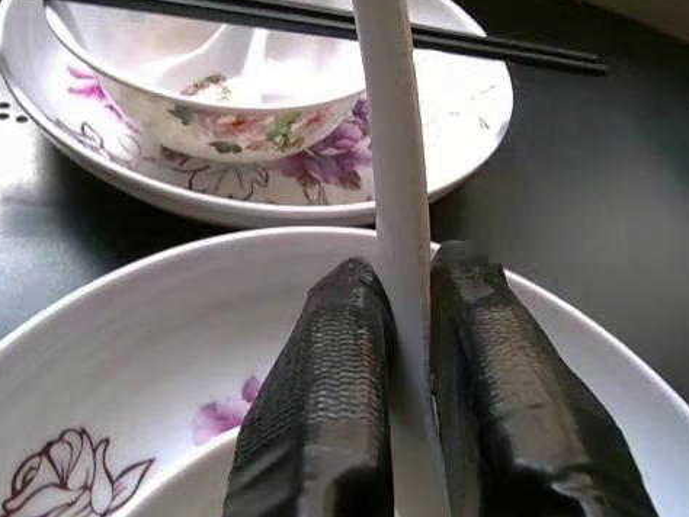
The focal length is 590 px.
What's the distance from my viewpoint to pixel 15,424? 5.3 in
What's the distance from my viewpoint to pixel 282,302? 7.1 in
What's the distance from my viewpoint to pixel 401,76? 3.2 in
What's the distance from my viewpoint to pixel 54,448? 5.6 in
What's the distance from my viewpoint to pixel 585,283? 9.5 in
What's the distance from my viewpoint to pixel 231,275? 6.9 in
